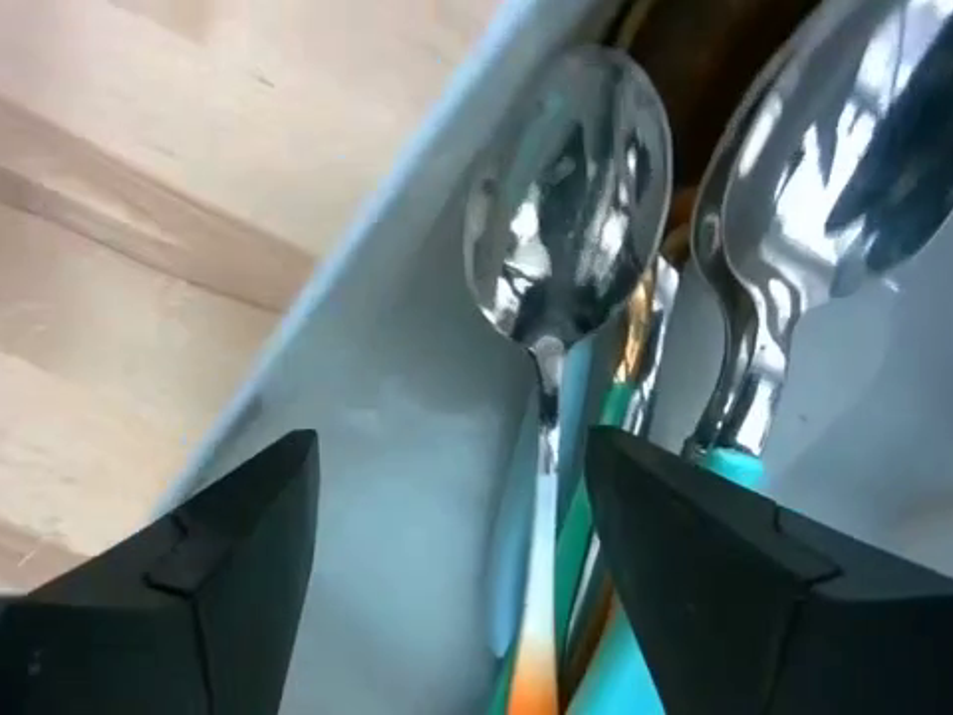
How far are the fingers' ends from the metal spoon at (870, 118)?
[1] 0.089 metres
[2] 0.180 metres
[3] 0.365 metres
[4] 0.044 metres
1
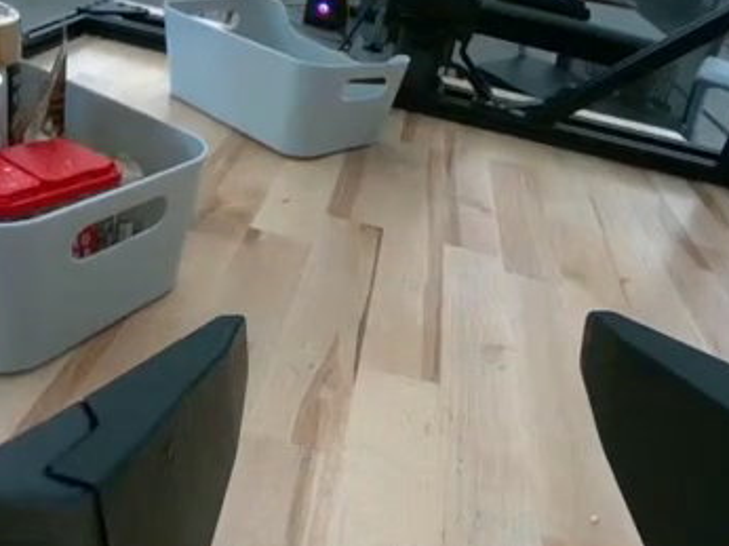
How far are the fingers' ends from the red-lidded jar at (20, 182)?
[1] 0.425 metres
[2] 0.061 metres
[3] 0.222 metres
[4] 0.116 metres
3
